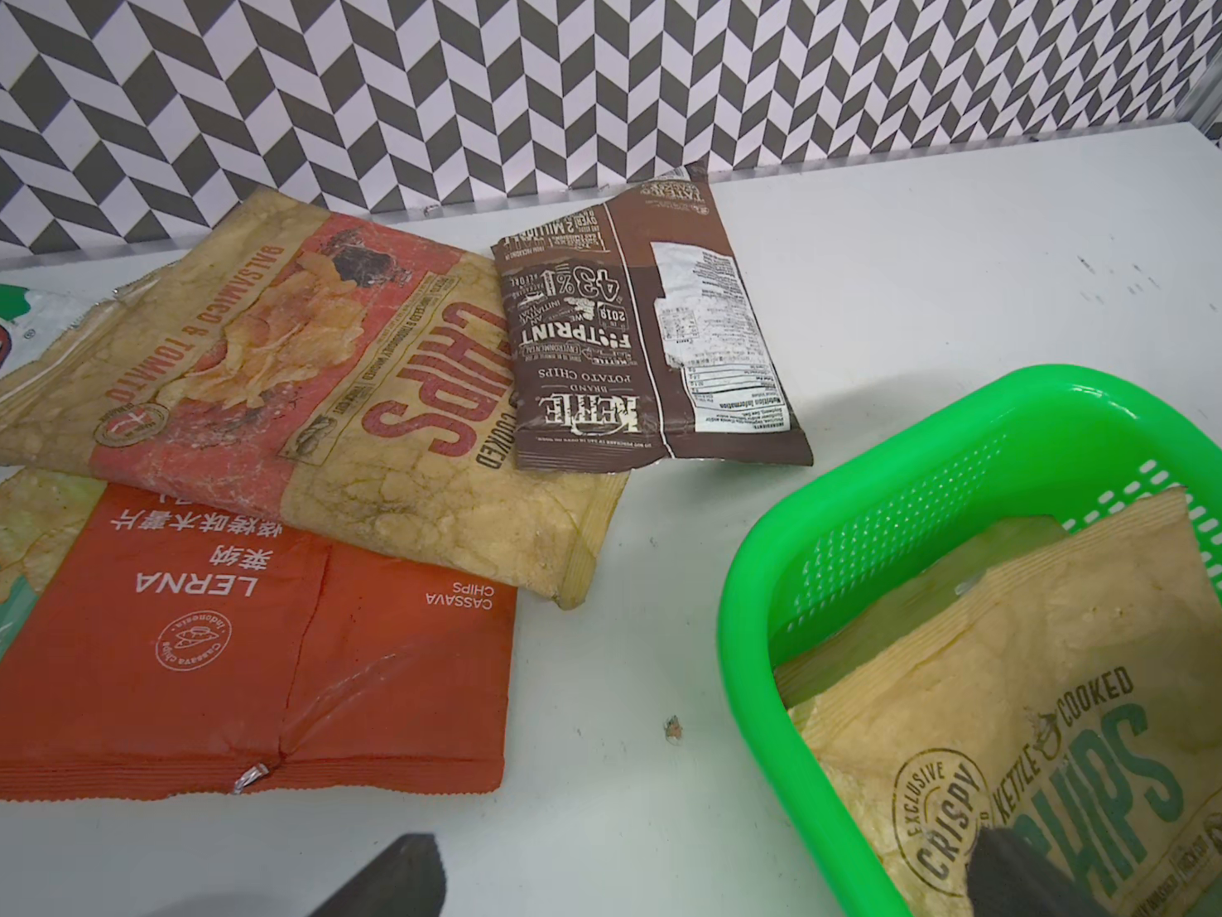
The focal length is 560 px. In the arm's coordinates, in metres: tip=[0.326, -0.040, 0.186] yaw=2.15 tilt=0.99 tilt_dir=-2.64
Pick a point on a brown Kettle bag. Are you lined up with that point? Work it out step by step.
Brown Kettle bag: pixel (637, 342)
Where the gripper would land, going straight down: (630, 854)
Error right in the image ≈ -0.005 m
Error up in the image ≈ 0.242 m
Image right, in the arm's axes = (cos(yaw), sin(yaw)) = (cos(2.15), sin(2.15)) = (-0.547, 0.837)
Image up, in the arm's axes = (-sin(yaw), cos(yaw)) = (-0.837, -0.547)
Move = error right × image right + error up × image up = -0.005 × (-0.547, 0.837) + 0.242 × (-0.837, -0.547) = (-0.200, -0.137) m
New position = tip + move = (0.326, -0.040) + (-0.200, -0.137) = (0.126, -0.177) m
Distance to move = √((-0.200)² + (-0.137)²) = 0.242 m
Lined up (within 0.02 m)? 0.242 ≥ 0.02, so no
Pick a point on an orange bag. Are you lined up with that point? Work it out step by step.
Orange bag: pixel (223, 669)
Where the gripper would land, going straight down: (630, 854)
Error right in the image ≈ -0.170 m
Error up in the image ≈ 0.061 m
Image right, in the arm's axes = (cos(yaw), sin(yaw)) = (cos(2.15), sin(2.15)) = (-0.547, 0.837)
Image up, in the arm's axes = (-sin(yaw), cos(yaw)) = (-0.837, -0.547)
Move = error right × image right + error up × image up = -0.170 × (-0.547, 0.837) + 0.061 × (-0.837, -0.547) = (0.042, -0.176) m
New position = tip + move = (0.326, -0.040) + (0.042, -0.176) = (0.368, -0.216) m
Distance to move = √(0.042² + (-0.176)²) = 0.181 m
Lined up (within 0.02 m)? 0.181 ≥ 0.02, so no
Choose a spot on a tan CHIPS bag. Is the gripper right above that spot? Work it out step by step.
Tan CHIPS bag: pixel (1043, 727)
Where the gripper would land, going straight down: (630, 854)
Error right in the image ≈ 0.162 m
Error up in the image ≈ 0.042 m
Image right, in the arm's axes = (cos(yaw), sin(yaw)) = (cos(2.15), sin(2.15)) = (-0.547, 0.837)
Image up, in the arm's axes = (-sin(yaw), cos(yaw)) = (-0.837, -0.547)
Move = error right × image right + error up × image up = 0.162 × (-0.547, 0.837) + 0.042 × (-0.837, -0.547) = (-0.124, 0.113) m
New position = tip + move = (0.326, -0.040) + (-0.124, 0.113) = (0.202, 0.073) m
Distance to move = √((-0.124)² + 0.113²) = 0.168 m
Lined up (within 0.02 m)? 0.168 ≥ 0.02, so no
